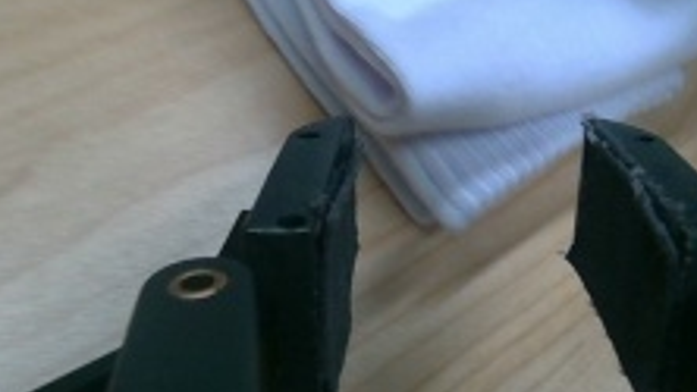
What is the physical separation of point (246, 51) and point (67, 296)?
0.06 meters

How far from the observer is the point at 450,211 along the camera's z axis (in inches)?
4.65

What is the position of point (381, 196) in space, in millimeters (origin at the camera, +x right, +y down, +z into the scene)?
(7, 0, 135)

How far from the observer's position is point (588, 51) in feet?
0.39

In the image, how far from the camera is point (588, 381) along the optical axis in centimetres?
12.4

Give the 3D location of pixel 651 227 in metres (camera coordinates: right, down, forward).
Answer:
(0.033, 0.003, 0.072)

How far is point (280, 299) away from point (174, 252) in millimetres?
57

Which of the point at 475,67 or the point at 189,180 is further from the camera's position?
the point at 189,180

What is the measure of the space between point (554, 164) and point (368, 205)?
43 millimetres

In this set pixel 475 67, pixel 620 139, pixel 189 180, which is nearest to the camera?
pixel 620 139

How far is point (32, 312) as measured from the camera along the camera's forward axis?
114 mm

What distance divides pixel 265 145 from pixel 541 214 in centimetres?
5.8

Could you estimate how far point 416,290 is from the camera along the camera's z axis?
0.416 ft

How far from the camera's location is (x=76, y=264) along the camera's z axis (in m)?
0.12

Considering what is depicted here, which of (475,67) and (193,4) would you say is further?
(193,4)

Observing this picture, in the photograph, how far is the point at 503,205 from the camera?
0.455ft

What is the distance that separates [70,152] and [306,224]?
74 millimetres

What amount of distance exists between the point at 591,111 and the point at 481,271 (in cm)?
3.8

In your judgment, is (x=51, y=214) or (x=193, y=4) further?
(x=193, y=4)

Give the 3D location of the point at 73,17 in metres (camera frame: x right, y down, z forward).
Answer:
(-0.056, -0.037, 0.142)

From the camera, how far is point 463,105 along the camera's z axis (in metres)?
0.11

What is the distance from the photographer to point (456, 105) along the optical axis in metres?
0.11

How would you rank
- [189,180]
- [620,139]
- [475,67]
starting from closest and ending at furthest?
[620,139] < [475,67] < [189,180]
